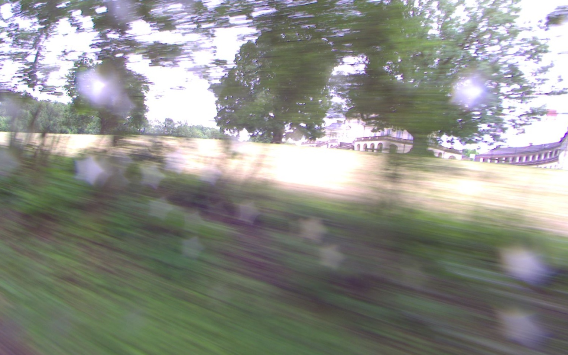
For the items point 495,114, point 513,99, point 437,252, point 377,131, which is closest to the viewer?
point 377,131

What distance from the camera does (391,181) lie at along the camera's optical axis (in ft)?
12.6

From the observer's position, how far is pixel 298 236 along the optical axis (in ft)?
19.5

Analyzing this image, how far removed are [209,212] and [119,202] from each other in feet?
5.19

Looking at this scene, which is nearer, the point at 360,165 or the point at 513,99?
the point at 513,99

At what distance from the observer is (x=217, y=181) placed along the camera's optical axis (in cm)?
759

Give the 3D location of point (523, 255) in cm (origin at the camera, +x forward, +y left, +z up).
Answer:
(484, -300, -94)

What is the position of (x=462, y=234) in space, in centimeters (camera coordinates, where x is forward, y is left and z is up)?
(513, -239, -74)

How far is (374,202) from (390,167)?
38 cm

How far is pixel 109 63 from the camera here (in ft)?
17.5

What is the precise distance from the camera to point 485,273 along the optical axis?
4963 mm

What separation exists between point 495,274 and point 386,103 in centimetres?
261

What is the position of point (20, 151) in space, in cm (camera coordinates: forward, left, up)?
(1108, 837, 78)

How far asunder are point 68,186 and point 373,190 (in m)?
5.14

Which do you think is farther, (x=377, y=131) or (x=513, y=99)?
(x=513, y=99)

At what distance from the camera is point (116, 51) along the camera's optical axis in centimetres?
535

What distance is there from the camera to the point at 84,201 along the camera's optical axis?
6.18m

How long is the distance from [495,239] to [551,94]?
204 cm

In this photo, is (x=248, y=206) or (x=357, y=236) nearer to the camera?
(x=357, y=236)

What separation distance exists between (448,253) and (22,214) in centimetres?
633

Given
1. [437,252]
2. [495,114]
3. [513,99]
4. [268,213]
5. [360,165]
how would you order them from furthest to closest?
[495,114] > [360,165] > [268,213] > [437,252] > [513,99]

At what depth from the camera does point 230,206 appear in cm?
715

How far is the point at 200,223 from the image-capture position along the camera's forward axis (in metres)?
6.26
